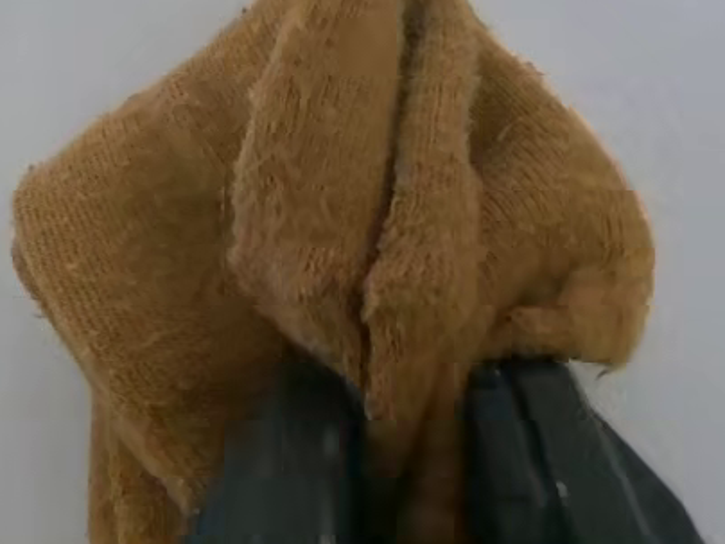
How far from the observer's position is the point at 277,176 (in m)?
0.072

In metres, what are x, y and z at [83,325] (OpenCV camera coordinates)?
(-0.034, 0.007, 0.084)

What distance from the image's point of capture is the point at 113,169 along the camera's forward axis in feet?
0.295

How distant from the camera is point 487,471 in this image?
0.209ft

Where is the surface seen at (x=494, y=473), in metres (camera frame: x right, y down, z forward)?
(0.012, 0.018, 0.063)

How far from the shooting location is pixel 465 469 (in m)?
0.069

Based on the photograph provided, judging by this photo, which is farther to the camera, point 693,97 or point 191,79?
point 693,97

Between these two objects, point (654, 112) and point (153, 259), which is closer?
point (153, 259)

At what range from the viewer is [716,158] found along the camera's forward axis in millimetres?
120

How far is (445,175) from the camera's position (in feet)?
0.248

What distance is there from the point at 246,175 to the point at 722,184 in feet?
0.271

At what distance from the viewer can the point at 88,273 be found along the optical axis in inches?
3.38

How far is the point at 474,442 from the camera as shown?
67 mm

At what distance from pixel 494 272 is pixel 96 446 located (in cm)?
6.6

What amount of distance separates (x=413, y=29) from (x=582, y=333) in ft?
0.134

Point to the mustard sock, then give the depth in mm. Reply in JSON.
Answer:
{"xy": [341, 243], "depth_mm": 71}

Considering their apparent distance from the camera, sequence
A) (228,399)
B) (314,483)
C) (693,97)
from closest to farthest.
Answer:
1. (314,483)
2. (228,399)
3. (693,97)

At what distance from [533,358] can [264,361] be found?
0.031 meters
